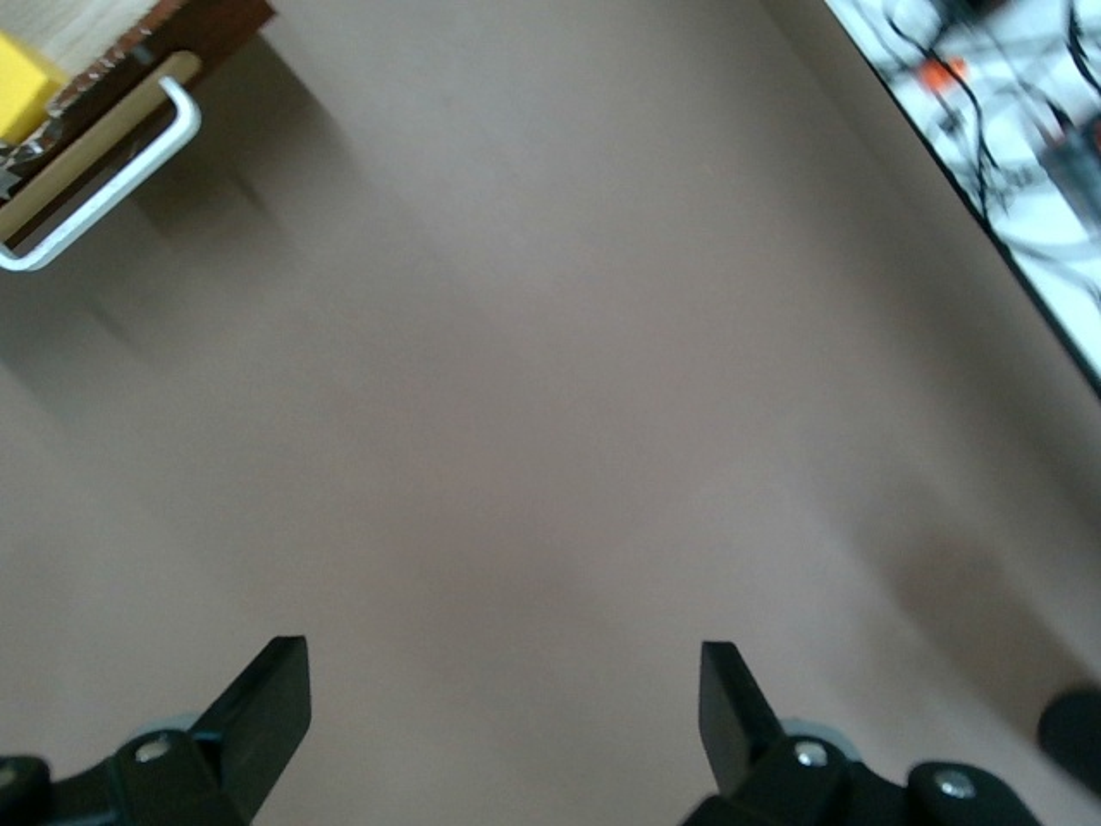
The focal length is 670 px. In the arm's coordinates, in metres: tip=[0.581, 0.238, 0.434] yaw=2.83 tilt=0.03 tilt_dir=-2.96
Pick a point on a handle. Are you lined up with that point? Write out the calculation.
Handle: pixel (104, 198)
Where the gripper would land: (524, 432)
Error right in the image ≈ -0.264 m
Error up in the image ≈ 0.175 m
Image right, in the arm's axes = (cos(yaw), sin(yaw)) = (cos(2.83), sin(2.83)) = (-0.952, 0.307)
Image up, in the arm's axes = (-sin(yaw), cos(yaw)) = (-0.307, -0.952)
Move = error right × image right + error up × image up = -0.264 × (-0.952, 0.307) + 0.175 × (-0.307, -0.952) = (0.198, -0.248) m
New position = tip + move = (0.581, 0.238) + (0.198, -0.248) = (0.779, -0.010) m
Length of the move = √(0.198² + (-0.248)²) = 0.317 m
Lined up (within 0.02 m)? 0.317 ≥ 0.02, so no
